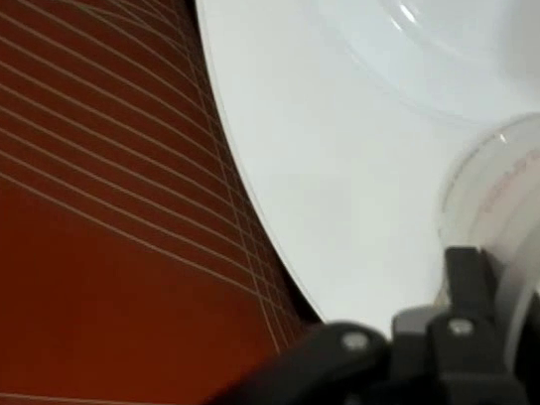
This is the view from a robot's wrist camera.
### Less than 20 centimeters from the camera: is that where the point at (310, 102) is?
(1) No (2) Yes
1

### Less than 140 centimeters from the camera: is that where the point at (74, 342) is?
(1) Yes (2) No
1

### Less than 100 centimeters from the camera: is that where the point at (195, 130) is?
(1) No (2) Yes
2

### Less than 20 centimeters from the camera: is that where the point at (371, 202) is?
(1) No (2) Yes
1

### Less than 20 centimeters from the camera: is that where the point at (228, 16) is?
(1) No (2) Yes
1

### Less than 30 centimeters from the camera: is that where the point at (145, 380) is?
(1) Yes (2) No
2

